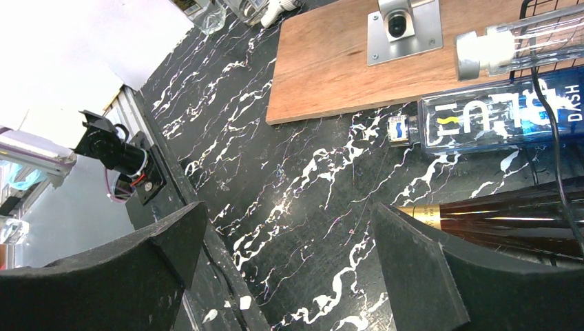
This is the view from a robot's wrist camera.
in this photo, which way does the dark wine bottle located at (512, 220) have to slide to end up at the board located at (325, 84): right or left?
left

Ignoring left and right, is the dark wine bottle located at (512, 220) up or down from the board located at (325, 84) in the picture?
down

Moving forward 60 cm, would the gripper's fingertips go farther than the board located at (325, 84)? Write 1 for yes and 0 for no.
1

From the camera's viewpoint, does the board located at (325, 84) sit closer or farther than the dark wine bottle located at (512, 220)?
farther

